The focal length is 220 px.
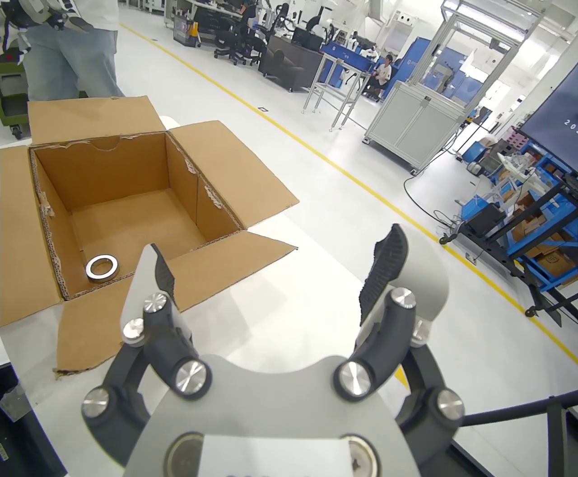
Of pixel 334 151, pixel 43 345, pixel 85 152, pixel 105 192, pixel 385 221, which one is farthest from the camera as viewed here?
pixel 334 151

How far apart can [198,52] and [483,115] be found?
5996mm

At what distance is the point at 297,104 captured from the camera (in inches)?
131.50

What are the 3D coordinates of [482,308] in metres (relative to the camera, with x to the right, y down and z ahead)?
(1.616, 0.606, 1.572)

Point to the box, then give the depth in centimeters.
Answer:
(113, 180), 45.8 centimeters

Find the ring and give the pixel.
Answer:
(102,268)

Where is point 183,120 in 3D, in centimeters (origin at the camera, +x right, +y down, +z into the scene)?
(-91.8, -107.2, 205.4)

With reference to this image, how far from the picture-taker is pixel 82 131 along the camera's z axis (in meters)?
0.379

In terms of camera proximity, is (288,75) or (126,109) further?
(288,75)

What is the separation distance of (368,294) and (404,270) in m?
0.022

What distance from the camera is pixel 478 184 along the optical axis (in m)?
3.700

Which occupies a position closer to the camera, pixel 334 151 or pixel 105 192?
pixel 105 192

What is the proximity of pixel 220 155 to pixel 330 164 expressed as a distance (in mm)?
2100

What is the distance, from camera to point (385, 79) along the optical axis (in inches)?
171.86

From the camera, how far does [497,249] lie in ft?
6.406

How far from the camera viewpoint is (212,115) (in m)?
2.306

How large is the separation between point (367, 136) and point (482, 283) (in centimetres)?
225.4

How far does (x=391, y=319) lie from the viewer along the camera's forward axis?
0.070 metres

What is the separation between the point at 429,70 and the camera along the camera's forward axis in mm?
2477
